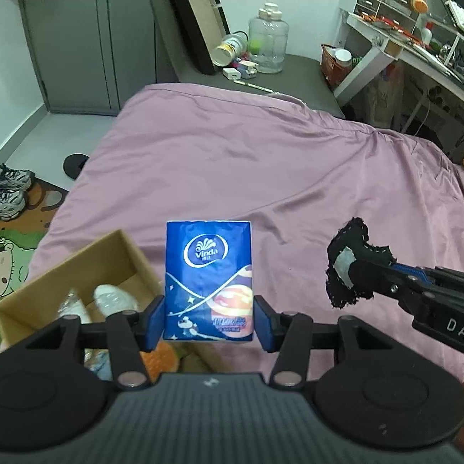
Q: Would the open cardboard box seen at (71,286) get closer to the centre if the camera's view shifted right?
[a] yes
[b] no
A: b
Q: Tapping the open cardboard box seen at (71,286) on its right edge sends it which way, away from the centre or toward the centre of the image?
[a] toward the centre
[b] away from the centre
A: b
